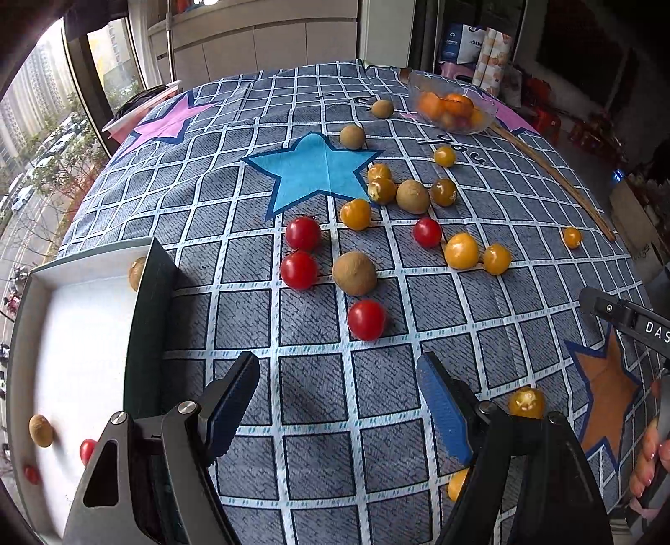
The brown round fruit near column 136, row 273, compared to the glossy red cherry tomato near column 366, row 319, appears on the left side in the image.
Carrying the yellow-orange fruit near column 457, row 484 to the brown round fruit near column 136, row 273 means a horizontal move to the left in the frame.
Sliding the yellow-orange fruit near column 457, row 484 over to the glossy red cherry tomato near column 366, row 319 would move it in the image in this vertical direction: up.
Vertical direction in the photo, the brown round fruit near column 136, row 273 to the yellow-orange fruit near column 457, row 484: down.
